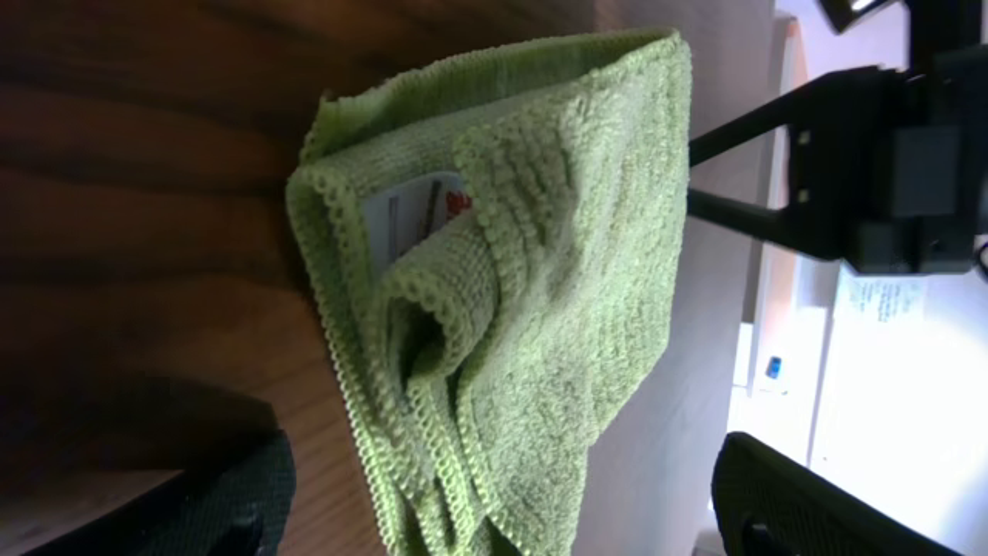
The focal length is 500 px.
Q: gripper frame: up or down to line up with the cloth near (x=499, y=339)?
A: Up
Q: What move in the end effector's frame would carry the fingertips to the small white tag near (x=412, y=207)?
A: 1.5 cm to the left / 4.3 cm up / 1.9 cm forward
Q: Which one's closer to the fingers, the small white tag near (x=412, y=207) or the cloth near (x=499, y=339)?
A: The cloth
